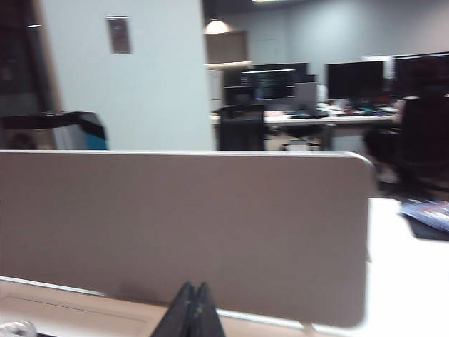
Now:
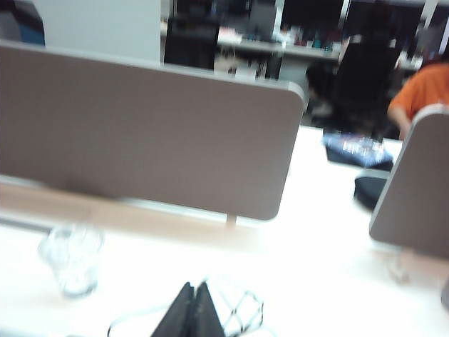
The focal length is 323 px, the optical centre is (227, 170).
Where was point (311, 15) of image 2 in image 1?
[356, 85]
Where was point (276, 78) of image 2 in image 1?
[331, 150]
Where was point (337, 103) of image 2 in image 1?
[403, 166]
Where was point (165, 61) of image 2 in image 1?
[219, 150]
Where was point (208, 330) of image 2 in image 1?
on the gripper
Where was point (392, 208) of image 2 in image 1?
out of view
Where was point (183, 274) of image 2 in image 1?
out of view
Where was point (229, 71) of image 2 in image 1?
[282, 150]
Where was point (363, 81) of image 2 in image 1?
[427, 140]
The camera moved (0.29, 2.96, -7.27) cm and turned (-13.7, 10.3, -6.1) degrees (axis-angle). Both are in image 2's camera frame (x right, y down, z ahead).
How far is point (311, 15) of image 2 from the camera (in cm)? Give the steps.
Same point in image 1: (356, 85)
Lens distortion: small
Corrected for the turn = (356, 85) rotated by (13.7, -10.3, 6.1) degrees = (313, 15)
Parallax in x = 313 - 311 = 2 px, too small to triangulate
Depth by eye: about 350.0 cm
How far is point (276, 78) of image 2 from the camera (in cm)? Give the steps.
Same point in image 1: (331, 150)
Lens distortion: small
Corrected for the turn = (331, 150) rotated by (13.7, -10.3, 6.1) degrees = (278, 81)
Parallax in y = 81 - 78 = 3 px, too small to triangulate
Depth by eye: about 370.2 cm
